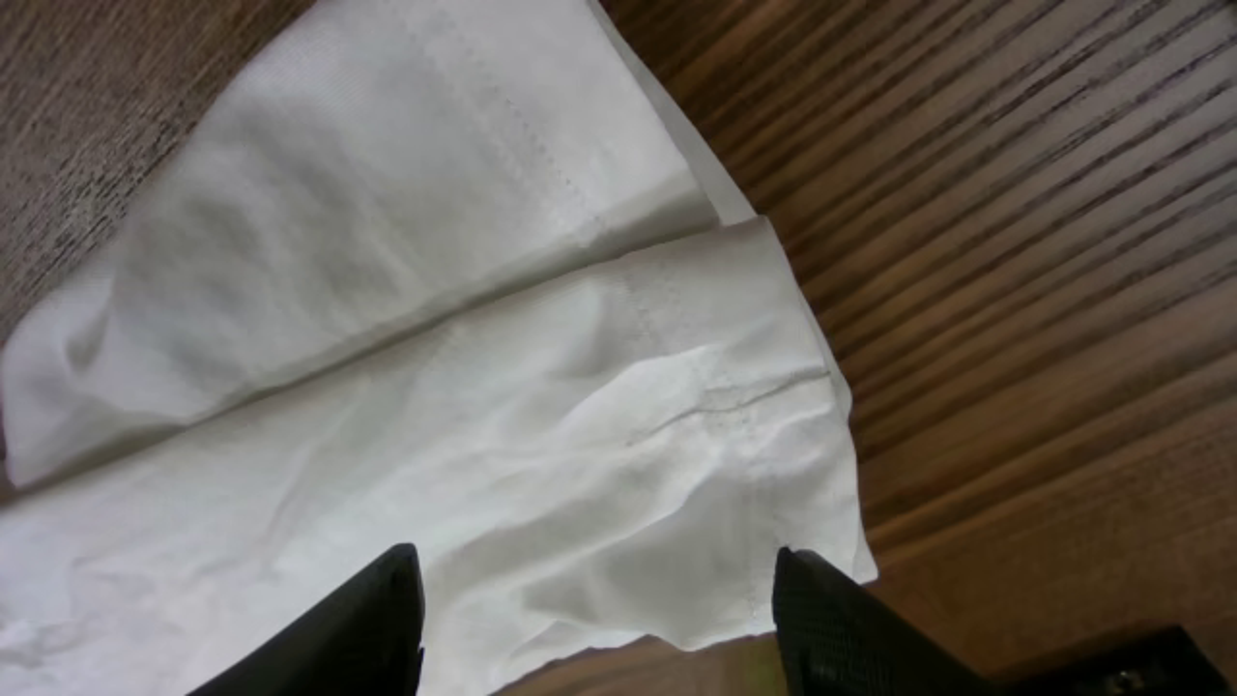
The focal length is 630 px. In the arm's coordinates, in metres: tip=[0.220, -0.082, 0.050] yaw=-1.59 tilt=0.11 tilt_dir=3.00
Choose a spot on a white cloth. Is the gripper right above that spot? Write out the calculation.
White cloth: at (573, 426)
Where the gripper would land: (617, 381)
Gap right in the image ≈ -0.011 m
Gap up in the image ≈ -0.013 m
Image right, in the arm's axes = (cos(yaw), sin(yaw)) = (cos(-1.59), sin(-1.59)) = (-0.019, -1.000)
Image up, in the arm's axes = (-sin(yaw), cos(yaw)) = (1.000, -0.019)
Move = gap right × image right + gap up × image up = -0.011 × (-0.019, -1.000) + (-0.013) × (1.000, -0.019) = (-0.013, 0.011) m
Target = tip + move = (0.220, -0.082) + (-0.013, 0.011) = (0.207, -0.071) m
Distance to move = √((-0.013)² + 0.011²) = 0.017 m
Lined up (within 0.02 m)? 0.017 < 0.02, so yes
